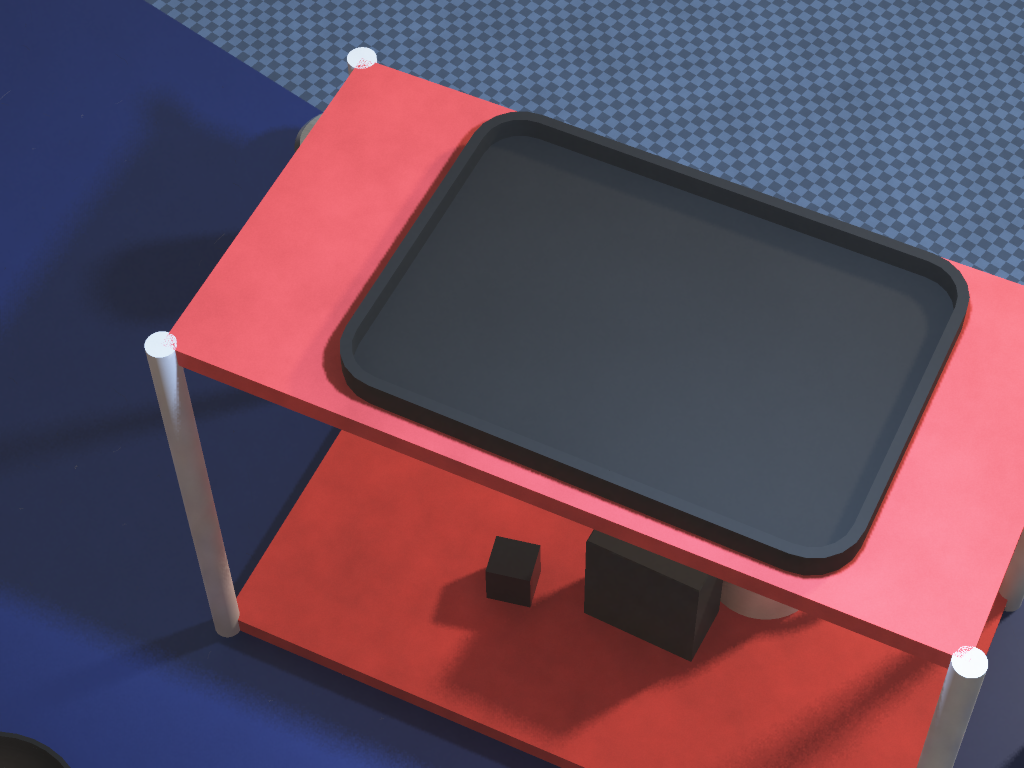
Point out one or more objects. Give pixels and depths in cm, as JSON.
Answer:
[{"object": "tray", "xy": [660, 339], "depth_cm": 115.5}, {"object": "box", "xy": [649, 595], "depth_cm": 133.6}]

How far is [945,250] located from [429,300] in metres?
1.657

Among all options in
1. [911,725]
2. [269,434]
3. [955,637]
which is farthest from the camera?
[269,434]

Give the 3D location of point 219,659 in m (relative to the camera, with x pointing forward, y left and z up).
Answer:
(1.396, 0.187, -0.176)

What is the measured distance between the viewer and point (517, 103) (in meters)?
2.870

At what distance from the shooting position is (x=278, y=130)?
1659 mm

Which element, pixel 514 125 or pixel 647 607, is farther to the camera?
pixel 647 607

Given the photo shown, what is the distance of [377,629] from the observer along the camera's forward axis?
139.2 centimetres

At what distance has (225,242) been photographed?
1.596 m

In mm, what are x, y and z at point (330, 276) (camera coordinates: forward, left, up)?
(1187, 99, 58)

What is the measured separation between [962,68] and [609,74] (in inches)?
18.46

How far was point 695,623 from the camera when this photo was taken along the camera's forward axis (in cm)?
133.4

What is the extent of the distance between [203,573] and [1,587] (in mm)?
168

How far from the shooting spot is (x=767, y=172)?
9.172ft

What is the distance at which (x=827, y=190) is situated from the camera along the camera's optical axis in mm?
2777

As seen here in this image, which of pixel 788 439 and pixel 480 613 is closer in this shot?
pixel 788 439

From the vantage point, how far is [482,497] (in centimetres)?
144.9

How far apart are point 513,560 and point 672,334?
0.907ft
